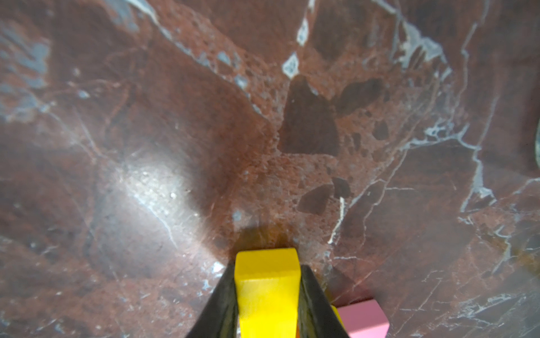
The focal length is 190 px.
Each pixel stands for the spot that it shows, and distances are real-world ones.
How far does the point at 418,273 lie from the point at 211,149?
15.3cm

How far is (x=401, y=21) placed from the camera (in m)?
0.063

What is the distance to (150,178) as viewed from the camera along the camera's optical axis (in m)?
0.070

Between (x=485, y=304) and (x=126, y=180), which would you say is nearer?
(x=126, y=180)

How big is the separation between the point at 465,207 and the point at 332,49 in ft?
0.383

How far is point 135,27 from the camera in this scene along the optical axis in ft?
0.172

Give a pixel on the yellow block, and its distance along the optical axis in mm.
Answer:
(267, 281), 81 mm

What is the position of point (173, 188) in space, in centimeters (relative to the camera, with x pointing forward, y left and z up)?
(7.3, 3.7, -0.7)

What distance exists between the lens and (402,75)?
2.78 inches

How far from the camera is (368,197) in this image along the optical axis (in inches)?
3.63

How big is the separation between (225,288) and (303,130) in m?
0.067

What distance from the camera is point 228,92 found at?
6.3cm

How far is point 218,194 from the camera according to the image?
3.05 inches

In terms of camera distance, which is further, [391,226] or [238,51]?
[391,226]

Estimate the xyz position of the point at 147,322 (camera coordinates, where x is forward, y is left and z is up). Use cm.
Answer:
(10.0, 6.5, -7.6)

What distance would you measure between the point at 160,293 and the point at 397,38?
14.3cm

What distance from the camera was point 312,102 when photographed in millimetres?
69

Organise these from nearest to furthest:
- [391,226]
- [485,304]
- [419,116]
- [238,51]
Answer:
[238,51]
[419,116]
[391,226]
[485,304]
